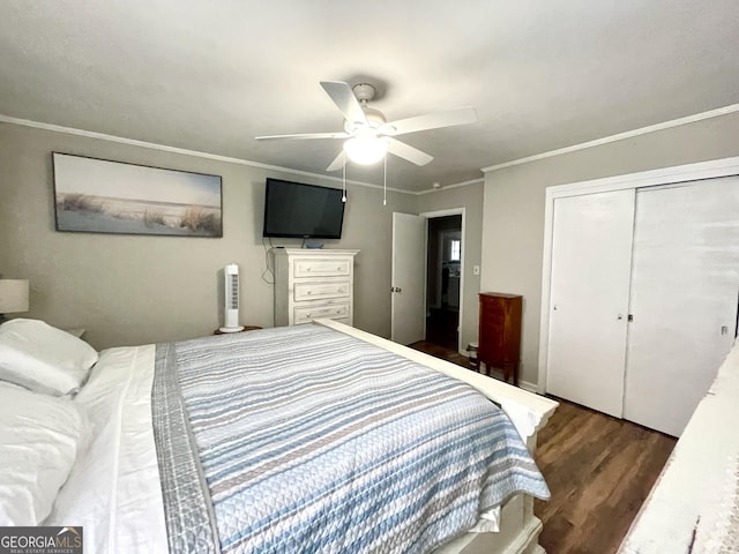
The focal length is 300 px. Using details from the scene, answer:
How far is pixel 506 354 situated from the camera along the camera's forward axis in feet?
9.77

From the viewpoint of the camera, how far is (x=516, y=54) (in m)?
1.46

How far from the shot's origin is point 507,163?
3080mm

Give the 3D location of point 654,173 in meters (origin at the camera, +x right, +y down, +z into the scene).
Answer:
(2.12, -0.77, 2.23)

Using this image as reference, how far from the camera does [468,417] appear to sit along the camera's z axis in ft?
3.77

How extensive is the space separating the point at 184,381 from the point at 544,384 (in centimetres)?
303

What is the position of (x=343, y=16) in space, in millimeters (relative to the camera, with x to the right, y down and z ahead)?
(-107, -1075, 1238)

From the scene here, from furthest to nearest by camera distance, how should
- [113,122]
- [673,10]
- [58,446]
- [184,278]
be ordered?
[184,278]
[113,122]
[673,10]
[58,446]

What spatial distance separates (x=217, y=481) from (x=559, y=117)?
8.89 feet

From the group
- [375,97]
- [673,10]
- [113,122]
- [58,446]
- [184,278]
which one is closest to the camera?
[58,446]

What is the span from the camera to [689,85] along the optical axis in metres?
1.68

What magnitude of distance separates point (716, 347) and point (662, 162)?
1355 mm

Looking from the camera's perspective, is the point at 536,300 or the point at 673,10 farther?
the point at 536,300

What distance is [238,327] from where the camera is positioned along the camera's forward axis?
3.04 metres

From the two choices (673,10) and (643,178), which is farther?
(643,178)

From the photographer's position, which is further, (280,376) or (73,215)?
(73,215)

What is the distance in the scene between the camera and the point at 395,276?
414 cm

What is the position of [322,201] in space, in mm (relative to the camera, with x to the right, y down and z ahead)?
(-549, -887, 3518)

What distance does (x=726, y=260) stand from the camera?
2.00 metres

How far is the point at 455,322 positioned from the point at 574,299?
10.4 ft

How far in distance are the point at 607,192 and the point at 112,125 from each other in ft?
13.0

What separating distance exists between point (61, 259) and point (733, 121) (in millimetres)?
4893

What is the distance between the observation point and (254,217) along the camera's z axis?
328 centimetres
